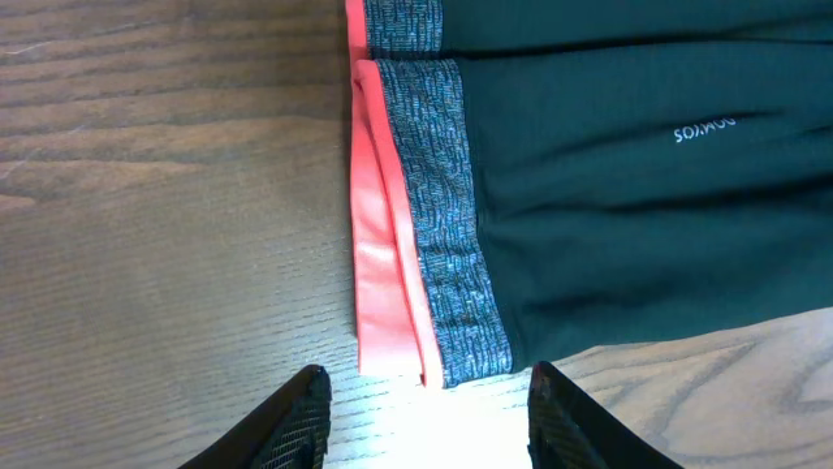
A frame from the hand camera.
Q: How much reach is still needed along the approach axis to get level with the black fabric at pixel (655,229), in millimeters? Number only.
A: 142
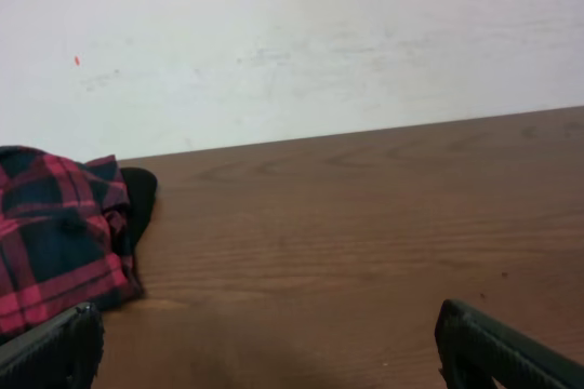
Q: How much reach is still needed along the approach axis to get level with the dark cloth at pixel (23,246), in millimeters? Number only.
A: 147
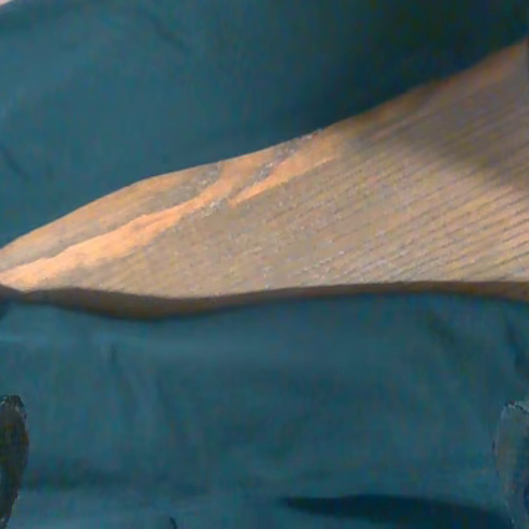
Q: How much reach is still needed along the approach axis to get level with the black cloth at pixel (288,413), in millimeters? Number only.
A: 106
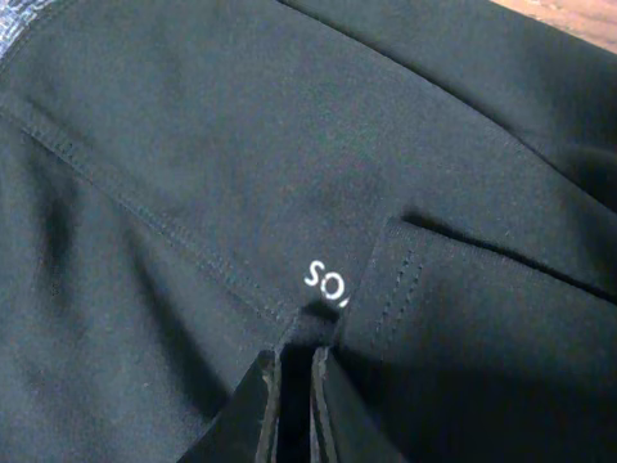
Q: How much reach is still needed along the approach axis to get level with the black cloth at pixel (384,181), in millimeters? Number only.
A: 31
